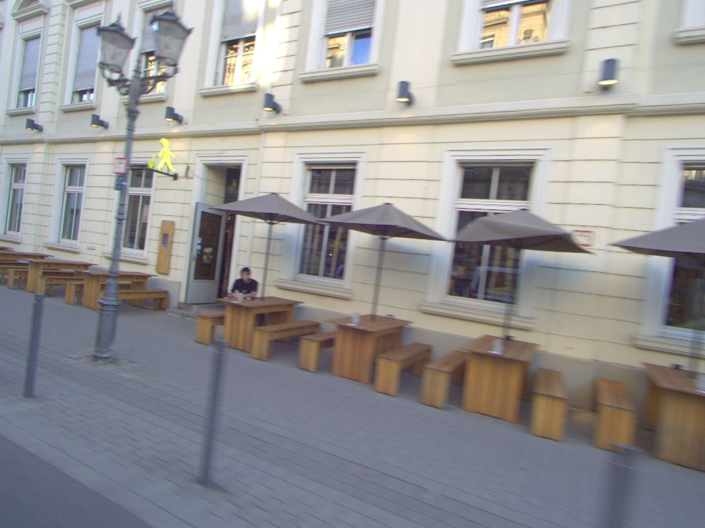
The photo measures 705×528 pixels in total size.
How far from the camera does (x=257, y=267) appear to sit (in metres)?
8.80

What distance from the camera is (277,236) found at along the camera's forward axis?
8622 millimetres

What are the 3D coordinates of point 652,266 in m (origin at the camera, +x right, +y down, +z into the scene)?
(3.97, 0.04, 5.86)

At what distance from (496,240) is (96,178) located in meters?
11.0

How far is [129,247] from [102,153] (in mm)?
2501

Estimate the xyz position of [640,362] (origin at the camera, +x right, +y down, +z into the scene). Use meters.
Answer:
(3.82, 1.27, 5.84)

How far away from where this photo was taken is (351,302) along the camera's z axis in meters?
7.75

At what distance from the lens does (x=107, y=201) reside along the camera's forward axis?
37.5ft

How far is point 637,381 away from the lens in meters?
5.77

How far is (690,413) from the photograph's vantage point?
14.1 ft

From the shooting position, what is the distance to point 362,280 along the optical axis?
7.67 m

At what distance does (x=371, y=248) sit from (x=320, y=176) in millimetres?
2227

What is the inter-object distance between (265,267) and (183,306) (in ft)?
8.27

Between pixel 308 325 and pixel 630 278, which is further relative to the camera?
pixel 308 325

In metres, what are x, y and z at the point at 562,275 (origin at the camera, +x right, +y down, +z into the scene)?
(2.96, 0.16, 6.22)

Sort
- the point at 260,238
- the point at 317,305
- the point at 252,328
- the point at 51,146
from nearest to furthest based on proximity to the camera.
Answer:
the point at 252,328, the point at 317,305, the point at 260,238, the point at 51,146

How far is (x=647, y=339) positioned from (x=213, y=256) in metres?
8.62

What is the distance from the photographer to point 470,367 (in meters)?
6.47

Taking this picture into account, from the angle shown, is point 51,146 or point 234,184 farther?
point 51,146

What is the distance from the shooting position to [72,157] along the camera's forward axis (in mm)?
12327

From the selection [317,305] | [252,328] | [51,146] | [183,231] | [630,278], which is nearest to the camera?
[630,278]

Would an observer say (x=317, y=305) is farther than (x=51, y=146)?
No

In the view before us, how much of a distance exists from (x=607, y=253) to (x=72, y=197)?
1397cm
